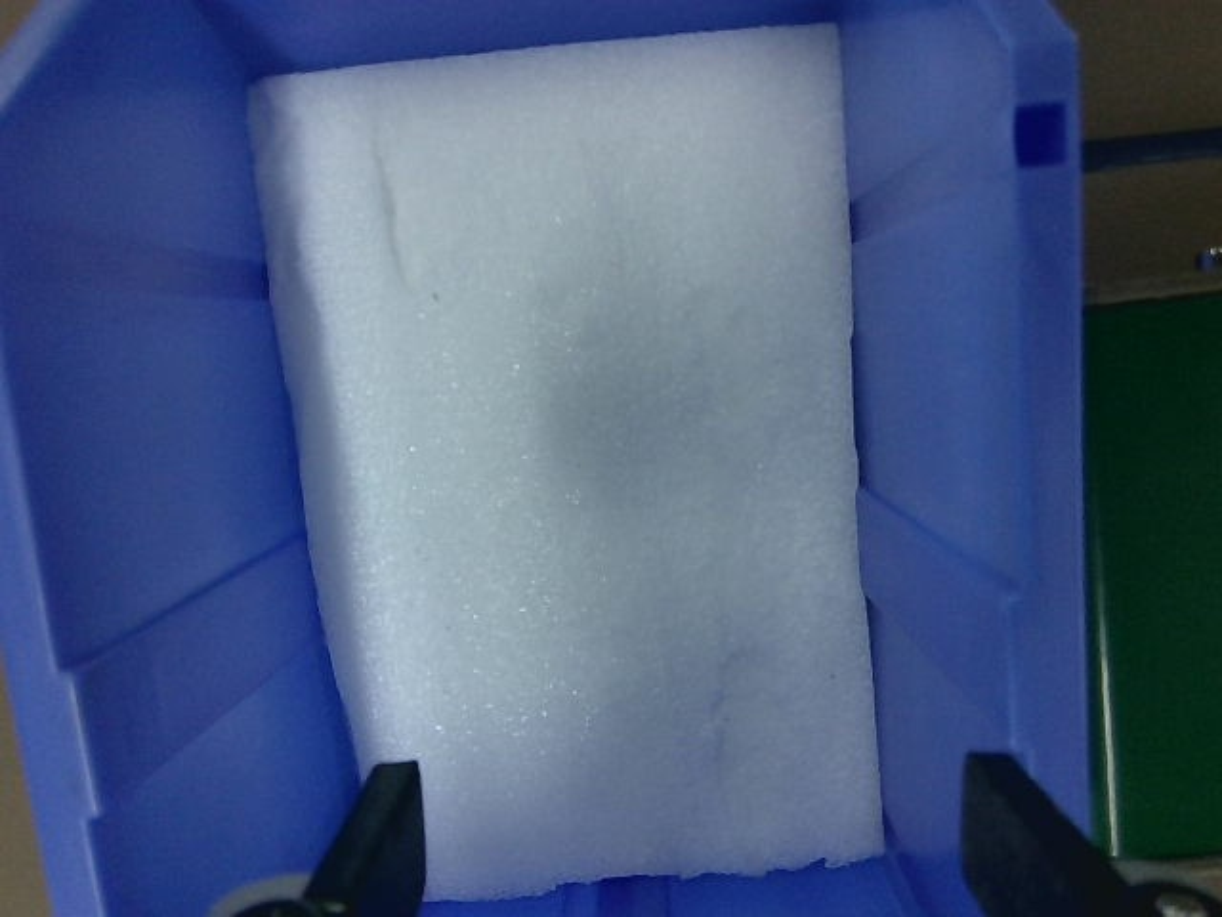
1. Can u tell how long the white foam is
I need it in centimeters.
About 25.1 cm.
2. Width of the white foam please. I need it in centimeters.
roughly 16.6 cm
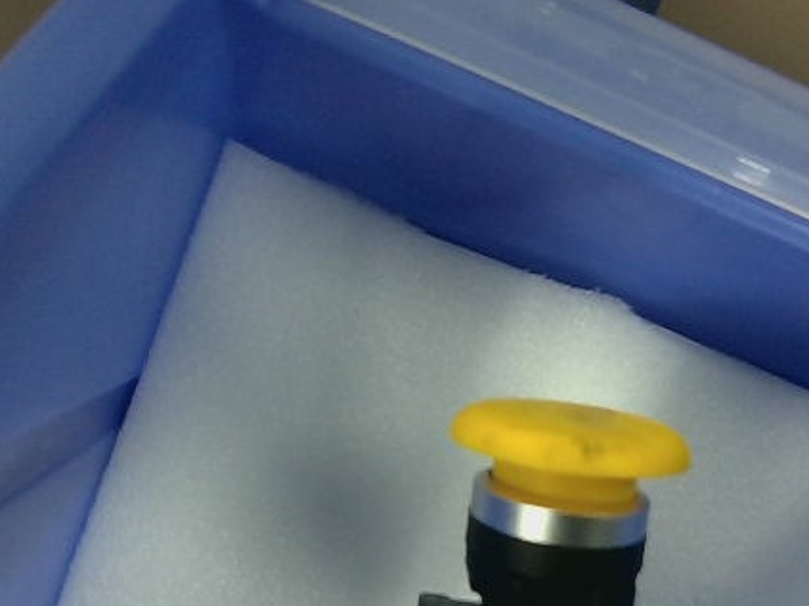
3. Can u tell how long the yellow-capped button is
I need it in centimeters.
About 3.9 cm.
